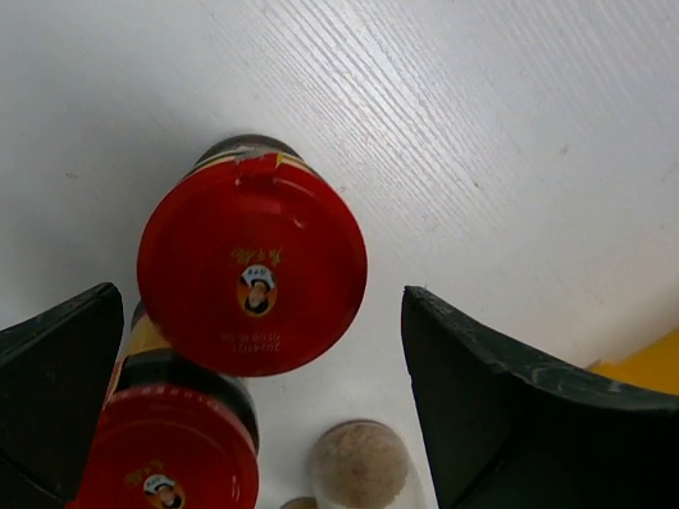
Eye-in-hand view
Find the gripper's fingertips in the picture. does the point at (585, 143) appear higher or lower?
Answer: higher
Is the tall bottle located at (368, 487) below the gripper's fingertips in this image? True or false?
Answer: true
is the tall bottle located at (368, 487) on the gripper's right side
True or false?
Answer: true
